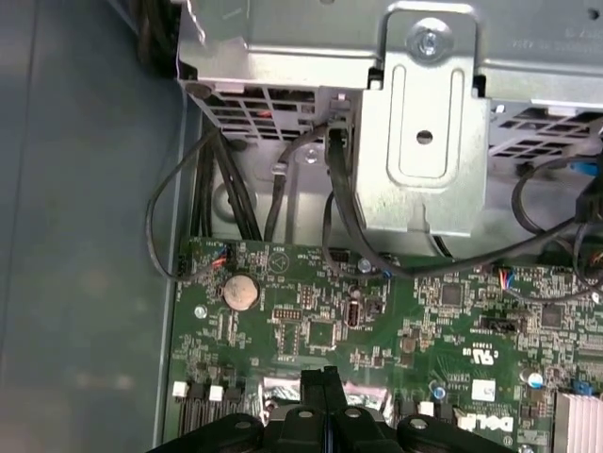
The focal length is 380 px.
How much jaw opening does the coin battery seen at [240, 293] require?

Best guess: 2.2 cm.

